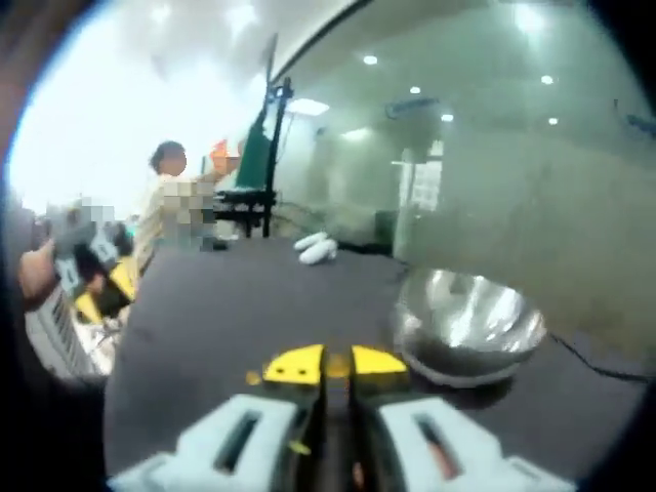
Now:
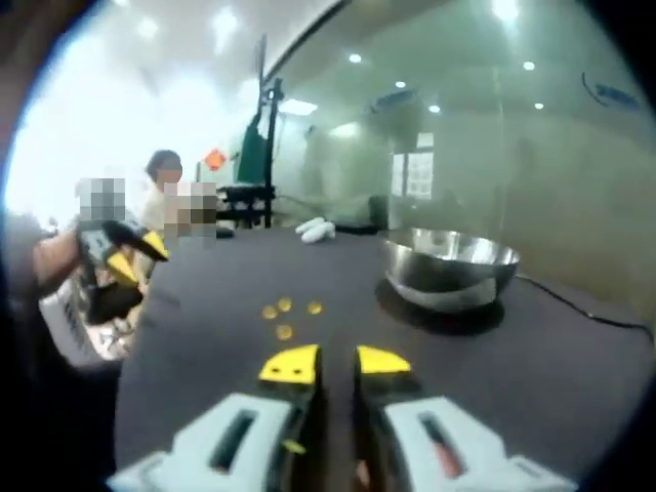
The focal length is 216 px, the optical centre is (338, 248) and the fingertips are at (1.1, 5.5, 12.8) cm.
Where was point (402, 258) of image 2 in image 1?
[412, 320]
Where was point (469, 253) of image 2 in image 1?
[489, 308]
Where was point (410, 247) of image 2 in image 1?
[423, 299]
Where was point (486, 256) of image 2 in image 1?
[507, 313]
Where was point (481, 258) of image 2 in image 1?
[501, 315]
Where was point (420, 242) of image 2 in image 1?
[436, 291]
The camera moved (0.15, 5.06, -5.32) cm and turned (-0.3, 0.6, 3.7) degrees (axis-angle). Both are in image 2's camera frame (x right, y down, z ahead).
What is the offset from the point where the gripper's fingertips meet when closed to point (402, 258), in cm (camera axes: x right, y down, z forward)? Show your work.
Match in image 1: (412, 320)
Lens distortion: too large to triangulate
Depth by eye ≈ 21.9 cm
Right of the camera ≈ 6.7 cm
Down from the camera ≈ 1.0 cm
From the fingertips = (right, down, depth) - fingertips = (6.7, 1.0, 21.9) - (1.1, 5.5, 12.8) = (5.6, -4.5, 9.1) cm
If I closed now, would that point be between the fingertips? no
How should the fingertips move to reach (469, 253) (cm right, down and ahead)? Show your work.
Match in image 1: (489, 308)
Lens distortion: too large to triangulate
Depth by eye ≈ 29.7 cm
Right of the camera ≈ 20.9 cm
Down from the camera ≈ 0.8 cm
From the fingertips = (right, down, depth) - fingertips = (20.9, 0.8, 29.7) - (1.1, 5.5, 12.8) = (19.8, -4.7, 16.9) cm
If I closed now, would that point be between the fingertips? no
